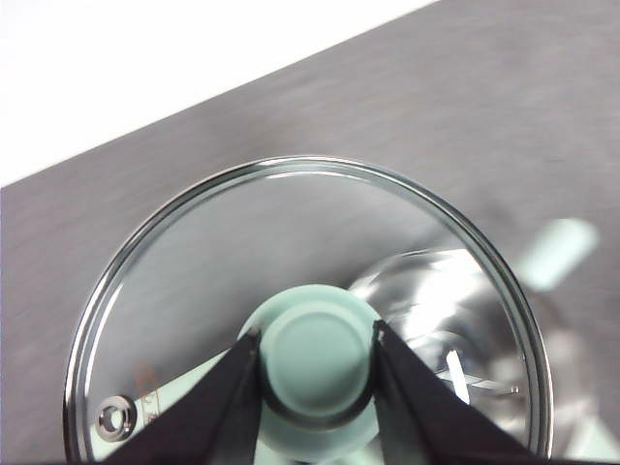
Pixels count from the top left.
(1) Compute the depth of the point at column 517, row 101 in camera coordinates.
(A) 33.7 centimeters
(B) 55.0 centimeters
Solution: (B)
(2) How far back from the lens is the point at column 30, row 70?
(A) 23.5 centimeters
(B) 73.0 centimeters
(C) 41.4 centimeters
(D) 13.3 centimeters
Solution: (C)
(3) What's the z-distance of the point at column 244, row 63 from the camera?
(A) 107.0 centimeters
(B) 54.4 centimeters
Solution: (B)
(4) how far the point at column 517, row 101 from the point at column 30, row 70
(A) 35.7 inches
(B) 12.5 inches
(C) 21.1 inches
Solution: (C)
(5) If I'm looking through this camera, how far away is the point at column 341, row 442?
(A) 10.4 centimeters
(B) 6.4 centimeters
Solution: (A)
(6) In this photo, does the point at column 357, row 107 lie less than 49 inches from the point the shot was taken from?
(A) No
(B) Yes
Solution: (B)
